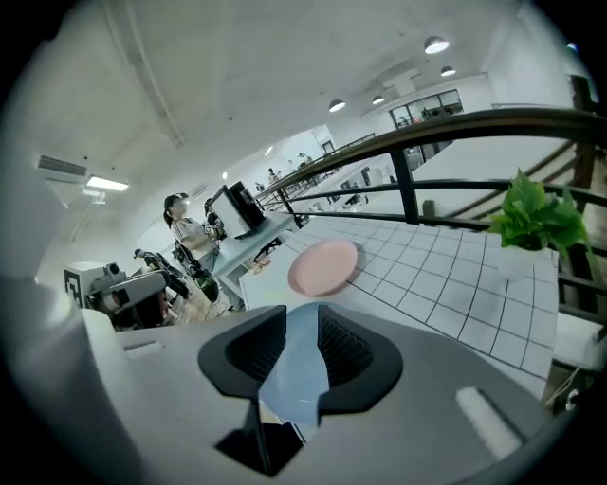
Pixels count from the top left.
How far does point x=315, y=204 lie from the point of view of this shot? I need it in feet.
around 15.7 feet
How far does point x=420, y=326 lie from the point of view of this shot? I need it in feet.
around 0.6 feet
How far does point x=216, y=133 lie from the point of view of this shot? I need it in feet.
around 9.6 feet
